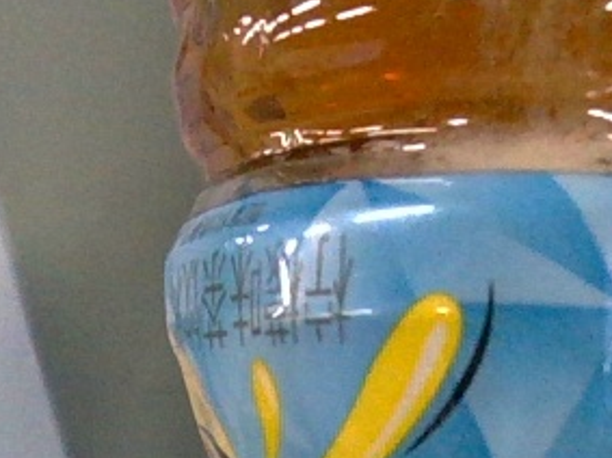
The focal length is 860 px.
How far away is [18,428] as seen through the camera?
1.335 ft

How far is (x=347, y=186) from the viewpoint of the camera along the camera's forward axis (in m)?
0.07

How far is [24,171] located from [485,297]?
337mm

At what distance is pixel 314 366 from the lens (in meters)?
0.06

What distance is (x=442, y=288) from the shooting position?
6.0cm

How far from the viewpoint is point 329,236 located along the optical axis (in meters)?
0.06

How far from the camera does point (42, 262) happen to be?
38.9 centimetres

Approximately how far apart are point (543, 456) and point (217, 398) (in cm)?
2.7

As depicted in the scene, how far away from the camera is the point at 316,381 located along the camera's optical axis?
6.3cm

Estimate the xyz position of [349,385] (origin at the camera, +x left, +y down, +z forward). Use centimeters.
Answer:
(-0.3, 1.1, 6.2)

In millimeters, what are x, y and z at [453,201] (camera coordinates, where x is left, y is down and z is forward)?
(-10, -2, 61)

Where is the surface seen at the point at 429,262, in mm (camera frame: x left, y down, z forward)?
(-9, 2, 60)

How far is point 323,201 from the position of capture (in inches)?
2.57

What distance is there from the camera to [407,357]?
6.0 cm
